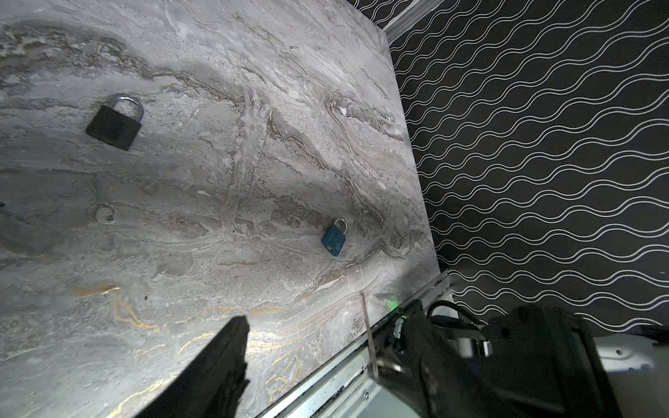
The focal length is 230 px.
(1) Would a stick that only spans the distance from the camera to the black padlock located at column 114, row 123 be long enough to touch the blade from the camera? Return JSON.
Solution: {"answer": "no"}
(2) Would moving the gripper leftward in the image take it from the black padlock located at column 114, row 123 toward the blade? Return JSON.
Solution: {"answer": "no"}
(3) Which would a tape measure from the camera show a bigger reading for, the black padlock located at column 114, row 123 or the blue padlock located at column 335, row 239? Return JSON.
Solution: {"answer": "the blue padlock"}
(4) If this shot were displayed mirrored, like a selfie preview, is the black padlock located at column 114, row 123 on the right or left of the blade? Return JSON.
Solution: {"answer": "right"}
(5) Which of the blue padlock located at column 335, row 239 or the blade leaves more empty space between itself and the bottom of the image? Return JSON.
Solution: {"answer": "the blue padlock"}
